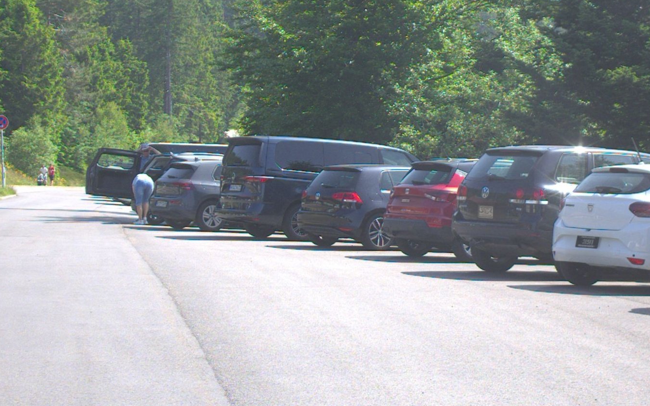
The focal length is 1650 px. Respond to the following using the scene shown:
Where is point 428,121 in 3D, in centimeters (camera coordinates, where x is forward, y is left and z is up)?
(4540, -283, 223)

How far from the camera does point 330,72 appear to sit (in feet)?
130

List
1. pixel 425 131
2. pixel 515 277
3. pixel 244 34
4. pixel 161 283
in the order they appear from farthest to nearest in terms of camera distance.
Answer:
pixel 244 34, pixel 425 131, pixel 515 277, pixel 161 283

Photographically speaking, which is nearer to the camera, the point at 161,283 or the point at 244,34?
the point at 161,283

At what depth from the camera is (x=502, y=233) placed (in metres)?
20.9

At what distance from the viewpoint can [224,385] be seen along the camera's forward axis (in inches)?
407

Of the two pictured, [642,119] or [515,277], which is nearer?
[515,277]

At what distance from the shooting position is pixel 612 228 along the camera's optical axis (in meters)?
18.9

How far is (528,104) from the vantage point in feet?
121

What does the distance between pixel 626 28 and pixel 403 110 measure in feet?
25.3

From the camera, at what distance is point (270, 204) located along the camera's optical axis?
29586mm

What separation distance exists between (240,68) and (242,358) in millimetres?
39260

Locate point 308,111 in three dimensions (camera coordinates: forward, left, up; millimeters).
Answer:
(41777, 407, 2301)

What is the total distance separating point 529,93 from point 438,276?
55.4 feet

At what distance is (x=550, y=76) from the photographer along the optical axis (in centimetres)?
3326

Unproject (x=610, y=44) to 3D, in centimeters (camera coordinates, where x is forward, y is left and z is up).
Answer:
(3248, -561, 309)

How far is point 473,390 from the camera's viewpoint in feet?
34.6

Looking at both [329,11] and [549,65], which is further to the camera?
[329,11]

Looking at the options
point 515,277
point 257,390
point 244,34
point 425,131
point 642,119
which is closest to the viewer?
point 257,390

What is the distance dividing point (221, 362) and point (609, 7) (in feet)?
75.3

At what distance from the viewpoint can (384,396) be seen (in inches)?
400

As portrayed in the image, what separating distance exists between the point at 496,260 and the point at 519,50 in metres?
14.8

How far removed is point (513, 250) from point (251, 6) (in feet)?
101
